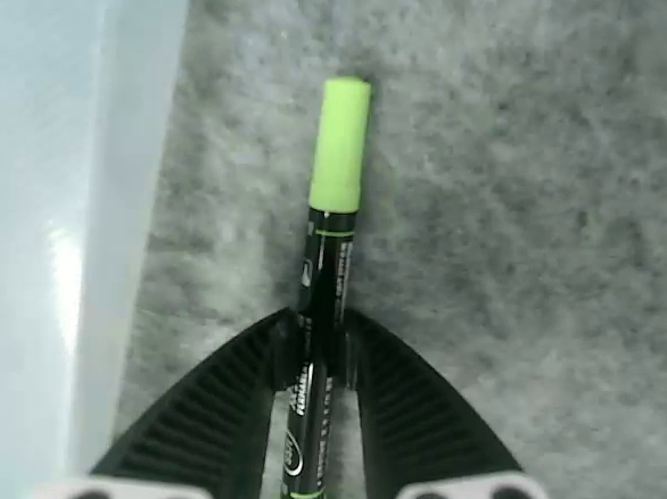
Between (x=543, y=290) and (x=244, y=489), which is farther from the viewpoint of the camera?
(x=543, y=290)

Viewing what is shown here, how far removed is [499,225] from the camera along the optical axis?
11.4 cm

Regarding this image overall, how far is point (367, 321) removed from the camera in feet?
0.384

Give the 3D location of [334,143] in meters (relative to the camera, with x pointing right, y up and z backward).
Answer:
(0.000, 0.022, -0.107)

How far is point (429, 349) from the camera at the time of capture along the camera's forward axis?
0.407 ft

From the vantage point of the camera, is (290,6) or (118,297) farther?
(118,297)

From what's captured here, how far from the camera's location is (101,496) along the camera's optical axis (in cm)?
7.2

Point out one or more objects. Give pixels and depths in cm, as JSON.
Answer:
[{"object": "marker", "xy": [321, 269], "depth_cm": 11.5}]

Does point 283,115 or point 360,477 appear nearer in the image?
point 283,115

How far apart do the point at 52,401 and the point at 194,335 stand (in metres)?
0.043

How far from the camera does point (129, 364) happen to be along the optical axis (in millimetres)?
130

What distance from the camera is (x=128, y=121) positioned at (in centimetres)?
11.3

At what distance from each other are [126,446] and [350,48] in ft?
0.277

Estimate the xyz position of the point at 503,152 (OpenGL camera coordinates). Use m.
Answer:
(0.037, 0.021, -0.109)

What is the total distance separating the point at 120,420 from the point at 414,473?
8.7 cm

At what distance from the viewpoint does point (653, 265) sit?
0.374 feet

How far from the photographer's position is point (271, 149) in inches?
4.43
